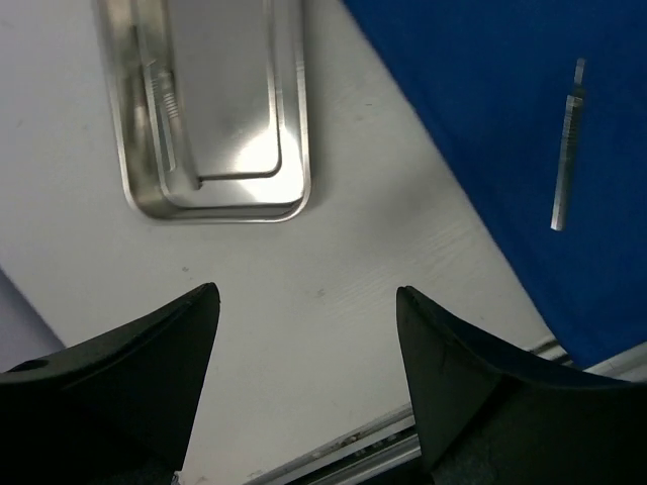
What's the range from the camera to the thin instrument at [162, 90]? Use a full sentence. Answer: Looking through the camera, the thin instrument at [162, 90] is about 35.0 cm away.
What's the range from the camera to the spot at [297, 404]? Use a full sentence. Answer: Looking through the camera, the spot at [297, 404] is about 40.4 cm away.
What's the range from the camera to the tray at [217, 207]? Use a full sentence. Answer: Looking through the camera, the tray at [217, 207] is about 36.9 cm away.
